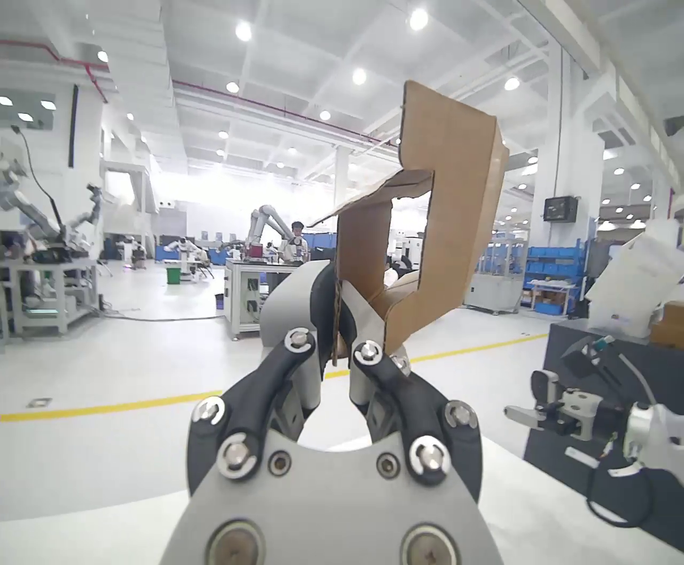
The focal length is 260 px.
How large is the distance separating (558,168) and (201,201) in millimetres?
8756

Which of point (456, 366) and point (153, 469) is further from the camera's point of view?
point (456, 366)

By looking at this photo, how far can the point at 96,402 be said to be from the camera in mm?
1634

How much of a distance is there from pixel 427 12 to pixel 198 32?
388.2cm

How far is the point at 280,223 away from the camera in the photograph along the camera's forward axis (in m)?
3.459

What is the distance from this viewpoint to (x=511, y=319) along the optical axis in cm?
491.5

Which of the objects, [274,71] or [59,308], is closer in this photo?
[59,308]

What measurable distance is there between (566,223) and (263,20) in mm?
6887

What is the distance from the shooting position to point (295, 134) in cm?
649.3

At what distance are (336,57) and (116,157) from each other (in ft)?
19.075

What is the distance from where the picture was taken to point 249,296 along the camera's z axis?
305.0cm

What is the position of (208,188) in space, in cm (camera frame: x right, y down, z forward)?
(-353.6, -275.2, 711.4)

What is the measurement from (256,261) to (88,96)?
5893mm

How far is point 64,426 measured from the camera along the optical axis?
54.39 inches

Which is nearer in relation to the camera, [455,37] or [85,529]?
[85,529]

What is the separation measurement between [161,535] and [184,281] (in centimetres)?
713.0

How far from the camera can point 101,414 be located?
153.6 centimetres

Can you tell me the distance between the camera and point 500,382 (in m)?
2.320

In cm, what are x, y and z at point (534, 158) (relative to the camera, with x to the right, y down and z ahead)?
(494.0, -314.1, 598.5)

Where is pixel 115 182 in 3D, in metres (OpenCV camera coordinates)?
(-5.462, -2.596, 6.089)

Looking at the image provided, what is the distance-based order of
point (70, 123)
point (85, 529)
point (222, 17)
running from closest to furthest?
1. point (85, 529)
2. point (222, 17)
3. point (70, 123)

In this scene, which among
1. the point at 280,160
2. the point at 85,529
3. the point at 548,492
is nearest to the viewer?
the point at 85,529

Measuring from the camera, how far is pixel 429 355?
2.893 meters
